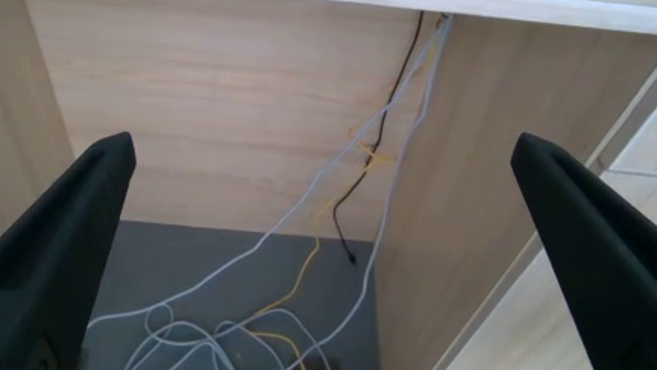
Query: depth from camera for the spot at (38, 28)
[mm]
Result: 895
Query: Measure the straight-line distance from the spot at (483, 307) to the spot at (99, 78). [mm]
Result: 822
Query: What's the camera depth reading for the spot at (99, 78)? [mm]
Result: 982
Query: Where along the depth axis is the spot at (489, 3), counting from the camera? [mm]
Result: 304
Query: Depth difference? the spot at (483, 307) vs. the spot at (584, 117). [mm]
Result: 194
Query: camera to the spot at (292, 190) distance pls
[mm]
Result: 1232
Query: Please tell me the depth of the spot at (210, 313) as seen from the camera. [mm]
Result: 1202
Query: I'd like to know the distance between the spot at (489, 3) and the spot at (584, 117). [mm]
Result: 233
